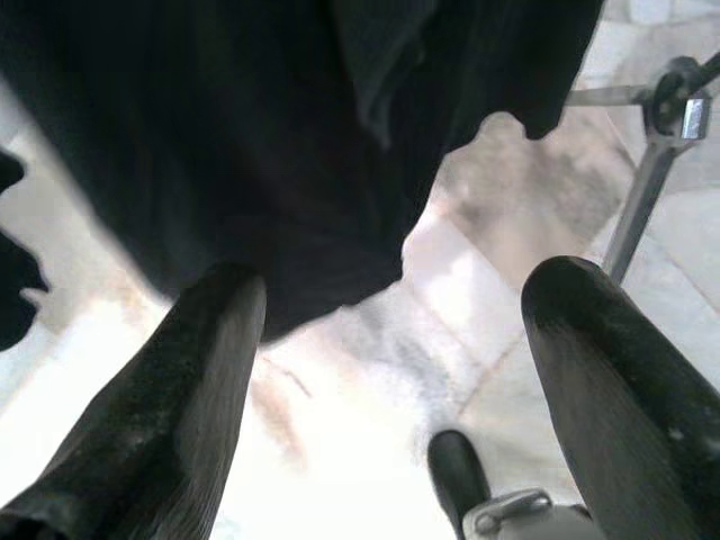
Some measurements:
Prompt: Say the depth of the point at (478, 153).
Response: About 702 mm.

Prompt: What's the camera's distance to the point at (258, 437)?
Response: About 626 mm.

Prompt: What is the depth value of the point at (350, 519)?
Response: About 599 mm.

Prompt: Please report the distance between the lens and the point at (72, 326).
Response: About 673 mm.

